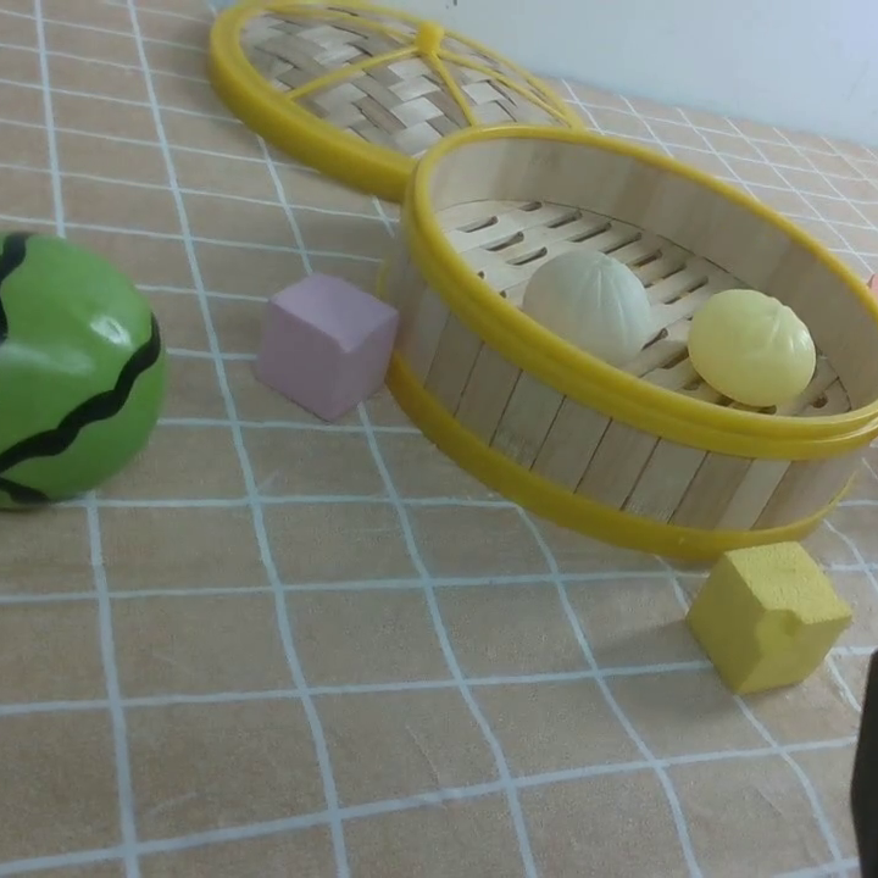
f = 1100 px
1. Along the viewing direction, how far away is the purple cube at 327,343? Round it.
~0.38 m.
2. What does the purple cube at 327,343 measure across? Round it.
~0.05 m.
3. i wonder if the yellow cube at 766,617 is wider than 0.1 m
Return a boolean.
False
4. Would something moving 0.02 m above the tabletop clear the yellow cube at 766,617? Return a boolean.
False
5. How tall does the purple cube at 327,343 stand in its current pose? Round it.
~0.04 m.
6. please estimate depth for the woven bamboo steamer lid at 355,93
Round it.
~0.57 m.
